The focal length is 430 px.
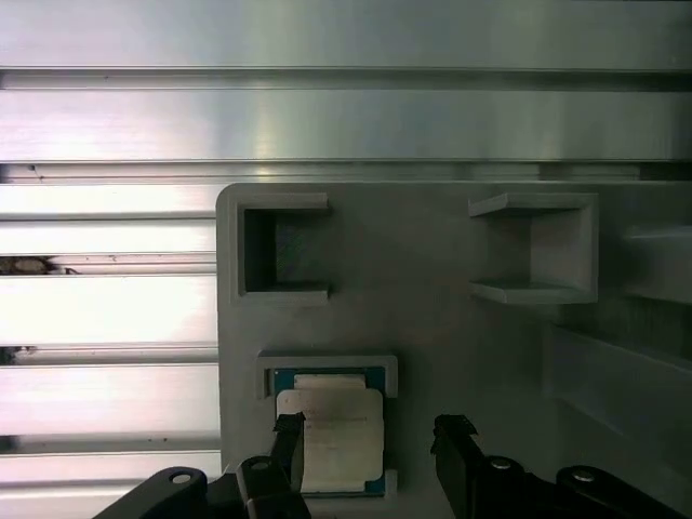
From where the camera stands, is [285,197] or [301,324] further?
[301,324]

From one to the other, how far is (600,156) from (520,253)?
0.06 m

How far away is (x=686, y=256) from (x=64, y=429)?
0.26 m

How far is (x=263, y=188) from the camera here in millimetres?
179

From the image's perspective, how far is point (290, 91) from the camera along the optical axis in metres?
0.18

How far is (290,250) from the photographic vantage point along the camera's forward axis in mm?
182

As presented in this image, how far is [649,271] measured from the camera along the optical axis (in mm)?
173

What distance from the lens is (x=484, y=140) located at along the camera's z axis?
0.617 ft

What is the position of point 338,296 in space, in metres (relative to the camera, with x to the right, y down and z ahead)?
(-0.003, 0.014, 0.183)

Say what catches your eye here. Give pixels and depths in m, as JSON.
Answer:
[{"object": "chip", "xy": [368, 437], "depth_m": 0.171}]

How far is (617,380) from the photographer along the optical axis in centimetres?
14.1

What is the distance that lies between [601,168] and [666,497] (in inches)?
5.99

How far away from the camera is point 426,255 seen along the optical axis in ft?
0.60

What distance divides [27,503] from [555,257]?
25.1 centimetres

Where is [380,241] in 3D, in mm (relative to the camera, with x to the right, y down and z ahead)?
(15, -10, 182)

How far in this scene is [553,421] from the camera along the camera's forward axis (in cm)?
18.9
